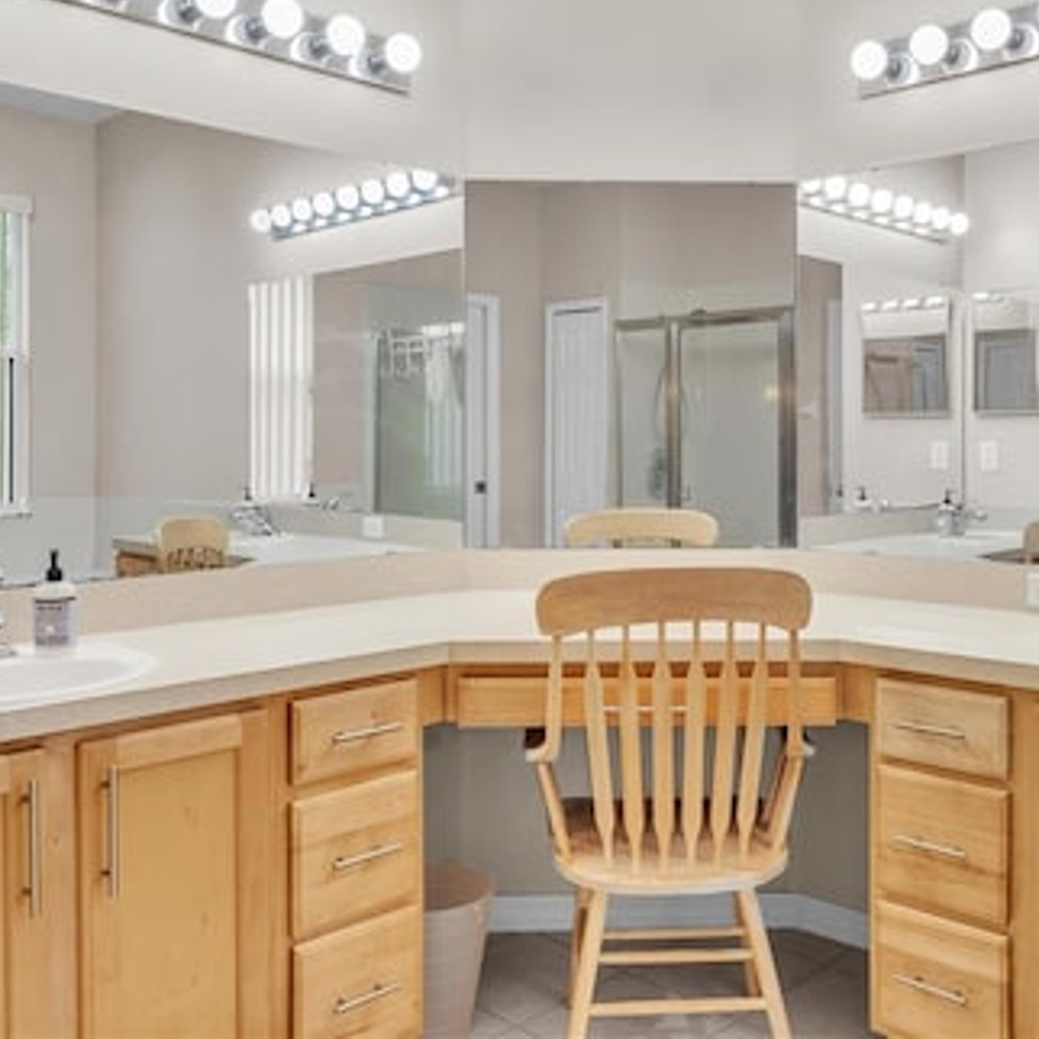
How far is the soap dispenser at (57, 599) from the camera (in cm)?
198.1
